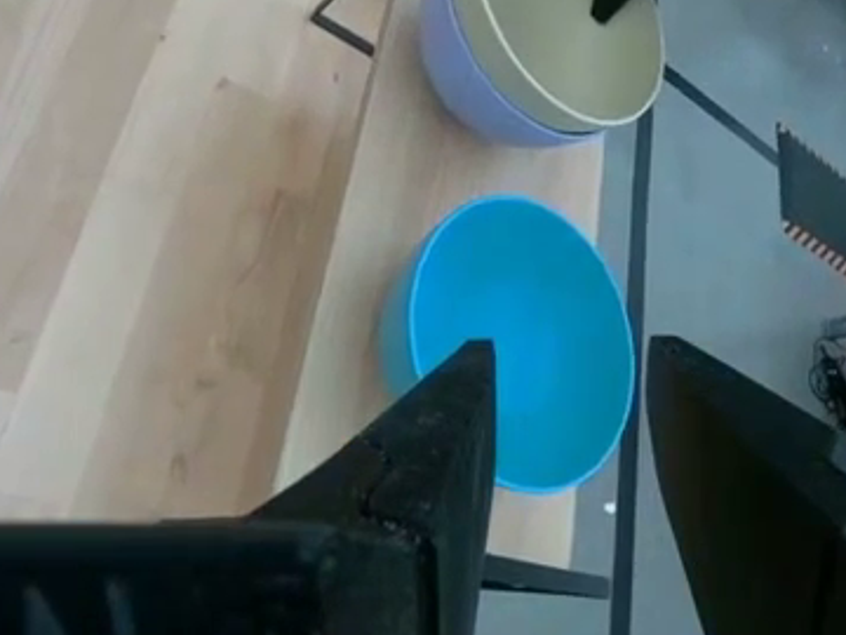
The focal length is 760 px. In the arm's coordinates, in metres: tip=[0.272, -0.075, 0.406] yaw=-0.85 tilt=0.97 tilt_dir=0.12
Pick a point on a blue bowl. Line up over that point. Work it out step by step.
Blue bowl: pixel (504, 281)
Spot straight below the gripper: (20, 503)
Error right in the image ≈ 0.189 m
Error up in the image ≈ 0.121 m
Image right, in the arm's axes = (cos(yaw), sin(yaw)) = (cos(-0.85), sin(-0.85)) = (0.660, -0.751)
Image up, in the arm's axes = (-sin(yaw), cos(yaw)) = (0.751, 0.660)
Move = error right × image right + error up × image up = 0.189 × (0.660, -0.751) + 0.121 × (0.751, 0.660) = (0.216, -0.062) m
Target = tip + move = (0.272, -0.075) + (0.216, -0.062) = (0.488, -0.137) m
Distance to move = √(0.216² + (-0.062)²) = 0.225 m
Lined up already (within 0.02 m)? 0.225 ≥ 0.02, so no
